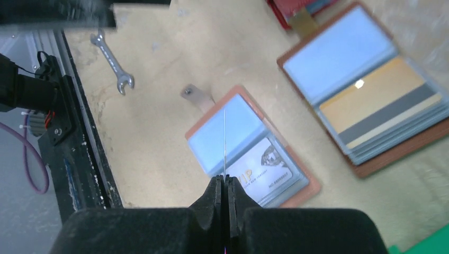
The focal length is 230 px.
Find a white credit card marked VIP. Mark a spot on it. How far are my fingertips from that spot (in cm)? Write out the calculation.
Where the fingertips would meet: pixel (225, 170), depth ≈ 14.8 cm
White credit card marked VIP: pixel (261, 171), depth ≈ 25.4 cm
Ahead = object depth - fingertip depth = 25.4 - 14.8 = 10.6 cm
Right of the fingertips ≈ 3.8 cm
Down from the fingertips ≈ 2.0 cm
Distance = √(ahead² + right² + down²) = √(10.6² + 3.8² + 2.0²) = 11.4 cm
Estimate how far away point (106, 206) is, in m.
0.379
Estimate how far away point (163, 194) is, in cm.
33.5
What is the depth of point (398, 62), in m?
0.216
